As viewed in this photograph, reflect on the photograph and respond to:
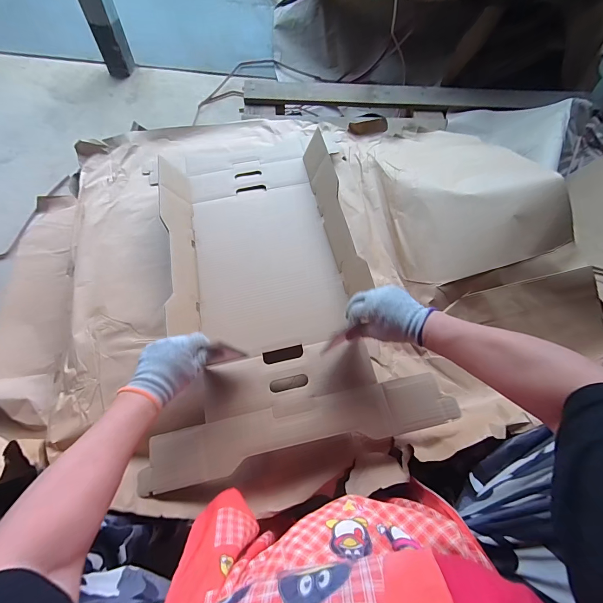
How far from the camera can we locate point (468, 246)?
63.7 centimetres

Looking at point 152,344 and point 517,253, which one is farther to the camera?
point 517,253

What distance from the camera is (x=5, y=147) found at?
1048 mm

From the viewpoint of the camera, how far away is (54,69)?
1212 millimetres

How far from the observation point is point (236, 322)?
0.595 meters

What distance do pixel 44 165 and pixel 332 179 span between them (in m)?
0.978

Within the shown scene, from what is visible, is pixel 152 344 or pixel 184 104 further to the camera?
pixel 184 104

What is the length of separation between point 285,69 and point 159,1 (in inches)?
24.51

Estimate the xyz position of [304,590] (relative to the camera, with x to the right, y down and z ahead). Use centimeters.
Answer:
(0.2, 20.3, 22.7)

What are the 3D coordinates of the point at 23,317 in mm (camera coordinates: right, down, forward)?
(-697, 40, 811)

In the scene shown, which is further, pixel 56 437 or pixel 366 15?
pixel 366 15

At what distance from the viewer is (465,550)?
0.334 m

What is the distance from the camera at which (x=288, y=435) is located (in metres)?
0.498

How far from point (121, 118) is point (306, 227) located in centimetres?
91.1

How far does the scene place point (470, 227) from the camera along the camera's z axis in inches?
25.21

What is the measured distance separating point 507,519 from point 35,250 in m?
1.157

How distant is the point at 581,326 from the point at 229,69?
1.372 metres

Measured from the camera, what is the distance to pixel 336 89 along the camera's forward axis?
1017 mm

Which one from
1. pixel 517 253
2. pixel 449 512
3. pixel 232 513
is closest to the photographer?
pixel 449 512

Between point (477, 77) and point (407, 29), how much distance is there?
0.286 meters

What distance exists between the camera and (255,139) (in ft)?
2.639

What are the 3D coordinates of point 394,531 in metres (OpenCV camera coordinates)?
(0.102, 0.251, 0.353)

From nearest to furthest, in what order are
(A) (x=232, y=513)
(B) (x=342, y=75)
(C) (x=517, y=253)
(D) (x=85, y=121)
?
(A) (x=232, y=513)
(C) (x=517, y=253)
(D) (x=85, y=121)
(B) (x=342, y=75)
